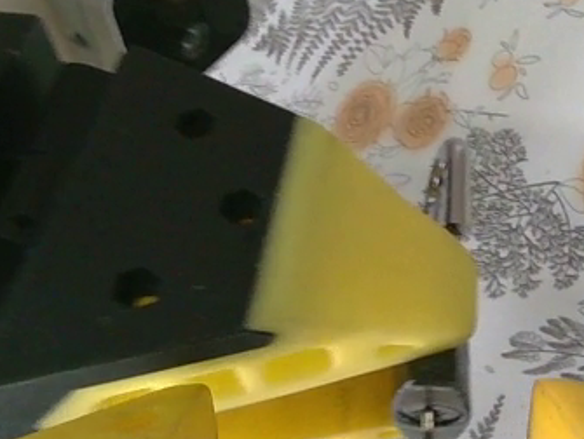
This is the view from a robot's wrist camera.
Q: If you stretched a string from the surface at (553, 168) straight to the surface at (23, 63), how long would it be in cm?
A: 18.8 cm.
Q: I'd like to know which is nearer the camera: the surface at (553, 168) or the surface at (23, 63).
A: The surface at (23, 63).
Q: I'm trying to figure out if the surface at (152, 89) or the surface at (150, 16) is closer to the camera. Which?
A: The surface at (152, 89).
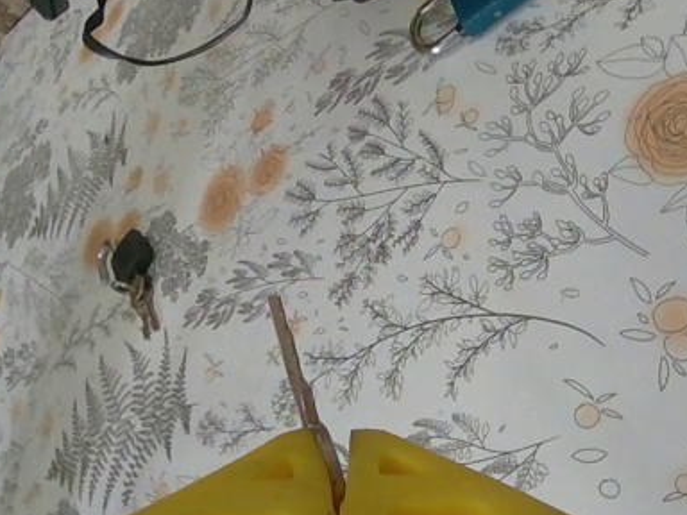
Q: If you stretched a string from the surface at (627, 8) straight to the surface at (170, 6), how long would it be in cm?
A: 39.0 cm.
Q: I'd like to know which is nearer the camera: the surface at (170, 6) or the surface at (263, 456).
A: The surface at (263, 456).
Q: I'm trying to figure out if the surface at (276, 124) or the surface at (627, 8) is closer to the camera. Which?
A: The surface at (627, 8).
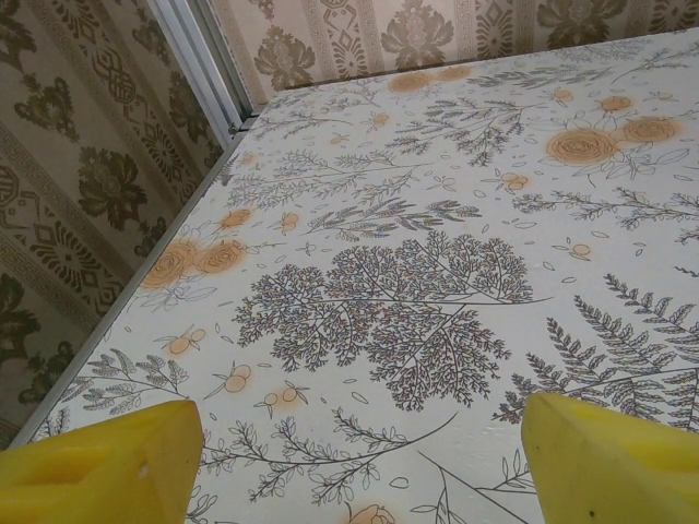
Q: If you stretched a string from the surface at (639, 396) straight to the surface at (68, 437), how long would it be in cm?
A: 17.9 cm.
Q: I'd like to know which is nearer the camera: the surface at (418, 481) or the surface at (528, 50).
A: The surface at (418, 481).
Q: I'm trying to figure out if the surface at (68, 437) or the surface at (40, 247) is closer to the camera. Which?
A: The surface at (68, 437).
